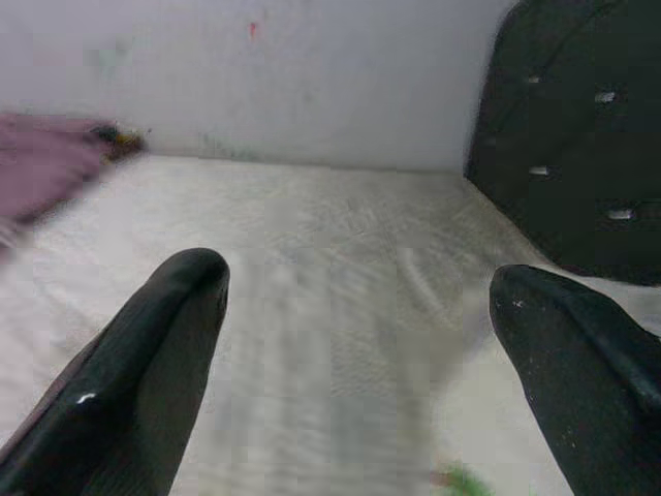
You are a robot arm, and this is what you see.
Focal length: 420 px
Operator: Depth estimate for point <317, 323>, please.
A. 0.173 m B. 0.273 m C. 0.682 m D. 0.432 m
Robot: C. 0.682 m
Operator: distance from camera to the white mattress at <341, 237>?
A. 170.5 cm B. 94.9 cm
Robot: B. 94.9 cm
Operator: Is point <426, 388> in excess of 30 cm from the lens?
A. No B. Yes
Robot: B. Yes
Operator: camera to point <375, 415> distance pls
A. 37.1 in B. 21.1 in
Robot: B. 21.1 in
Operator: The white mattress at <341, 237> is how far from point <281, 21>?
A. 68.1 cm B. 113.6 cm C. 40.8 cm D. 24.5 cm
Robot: A. 68.1 cm
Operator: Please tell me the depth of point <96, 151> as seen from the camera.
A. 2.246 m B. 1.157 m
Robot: B. 1.157 m
